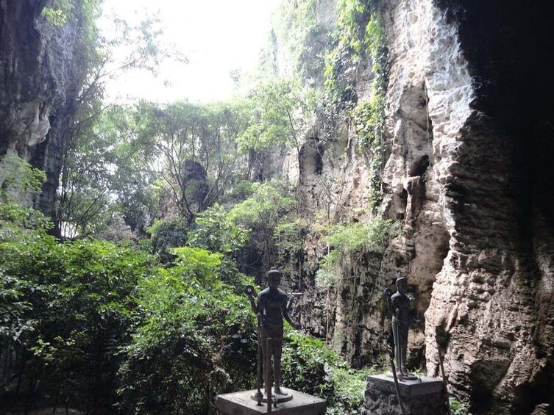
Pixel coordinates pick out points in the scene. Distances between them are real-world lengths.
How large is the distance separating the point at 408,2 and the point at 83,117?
15.8 metres

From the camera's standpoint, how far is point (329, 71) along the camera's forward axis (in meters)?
14.2

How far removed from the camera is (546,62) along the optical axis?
7438 mm

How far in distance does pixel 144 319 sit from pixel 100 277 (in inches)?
51.5

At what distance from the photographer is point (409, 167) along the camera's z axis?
9465 mm

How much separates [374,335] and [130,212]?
17.5 meters

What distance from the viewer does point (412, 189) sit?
9.21 m

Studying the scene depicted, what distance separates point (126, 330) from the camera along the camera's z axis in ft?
24.0

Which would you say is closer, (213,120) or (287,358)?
(287,358)

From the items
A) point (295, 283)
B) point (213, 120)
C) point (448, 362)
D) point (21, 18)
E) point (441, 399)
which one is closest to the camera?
point (441, 399)

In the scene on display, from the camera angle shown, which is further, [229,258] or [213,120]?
[213,120]

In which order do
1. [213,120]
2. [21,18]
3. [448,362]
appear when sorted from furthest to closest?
[213,120], [21,18], [448,362]

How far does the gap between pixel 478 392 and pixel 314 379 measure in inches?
117

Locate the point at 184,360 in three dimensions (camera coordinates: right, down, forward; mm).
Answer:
(-1469, 2427, 6153)

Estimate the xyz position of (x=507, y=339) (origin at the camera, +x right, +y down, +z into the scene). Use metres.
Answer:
(3.94, 2.26, 6.56)

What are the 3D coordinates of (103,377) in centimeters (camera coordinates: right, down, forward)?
(-308, 302, 691)

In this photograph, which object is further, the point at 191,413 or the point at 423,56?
the point at 423,56

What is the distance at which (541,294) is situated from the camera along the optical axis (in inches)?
250

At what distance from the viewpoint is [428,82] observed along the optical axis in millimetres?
8246

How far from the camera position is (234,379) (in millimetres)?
6463

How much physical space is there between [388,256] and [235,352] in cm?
505

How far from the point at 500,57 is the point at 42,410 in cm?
1251

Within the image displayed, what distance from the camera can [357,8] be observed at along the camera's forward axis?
11204 mm
